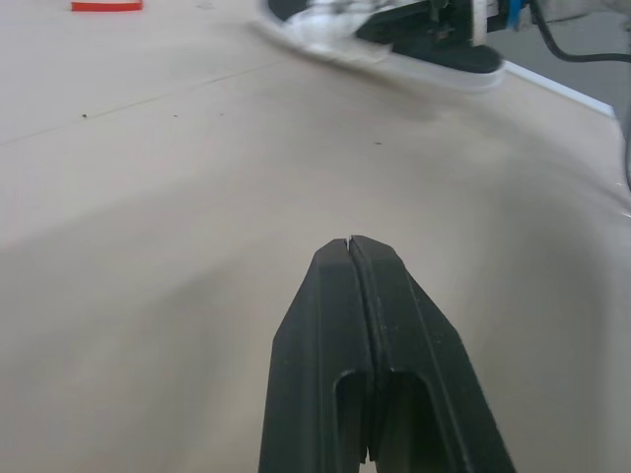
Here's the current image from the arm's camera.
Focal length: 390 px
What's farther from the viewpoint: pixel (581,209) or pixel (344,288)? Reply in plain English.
Looking at pixel (581,209) and pixel (344,288), the one further back is pixel (581,209).
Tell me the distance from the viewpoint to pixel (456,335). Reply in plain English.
Pixel (456,335) appears at a camera distance of 6 centimeters.
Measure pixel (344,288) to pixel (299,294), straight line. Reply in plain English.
Measured in 3D, the distance from pixel (344,288) to pixel (299,294) is 1 centimeter.
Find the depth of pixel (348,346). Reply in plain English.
The camera sees pixel (348,346) at a depth of 6 centimeters.
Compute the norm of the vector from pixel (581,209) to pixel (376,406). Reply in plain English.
Straight-line distance, pixel (581,209) to pixel (376,406): 39 centimeters.
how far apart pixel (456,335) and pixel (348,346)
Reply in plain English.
The actual distance between pixel (456,335) and pixel (348,346) is close to 2 centimeters.
